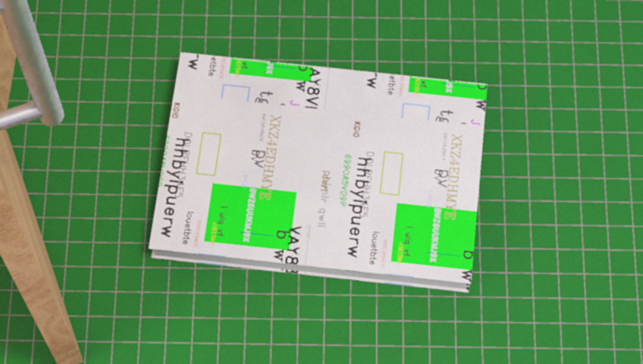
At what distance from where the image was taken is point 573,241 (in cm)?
98.9

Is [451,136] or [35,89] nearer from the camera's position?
[35,89]

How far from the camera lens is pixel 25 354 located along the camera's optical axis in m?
0.96

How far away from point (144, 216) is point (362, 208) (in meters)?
0.13

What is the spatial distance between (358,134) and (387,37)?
0.08m

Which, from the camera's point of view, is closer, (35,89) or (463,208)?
(35,89)

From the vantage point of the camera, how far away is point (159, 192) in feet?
3.22

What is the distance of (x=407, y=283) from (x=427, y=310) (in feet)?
0.07

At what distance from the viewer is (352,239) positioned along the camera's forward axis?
0.97m

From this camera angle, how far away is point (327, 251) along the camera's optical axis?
3.174ft

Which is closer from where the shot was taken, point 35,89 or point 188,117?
point 35,89

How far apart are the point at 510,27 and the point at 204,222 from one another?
23.7cm

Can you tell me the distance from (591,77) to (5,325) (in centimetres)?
39.2

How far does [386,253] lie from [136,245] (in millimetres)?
151

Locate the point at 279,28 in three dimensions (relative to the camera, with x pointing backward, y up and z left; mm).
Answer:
(-1043, 98, 27)

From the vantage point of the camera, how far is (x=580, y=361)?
96.0 cm

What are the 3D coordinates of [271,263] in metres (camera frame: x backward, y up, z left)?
(-0.972, -0.048, 0.030)

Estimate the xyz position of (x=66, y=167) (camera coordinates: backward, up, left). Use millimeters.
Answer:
(-1005, 9, 157)

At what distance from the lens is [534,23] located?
104.5 cm

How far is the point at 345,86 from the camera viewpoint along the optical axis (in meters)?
1.01

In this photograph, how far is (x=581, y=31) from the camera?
1043 mm
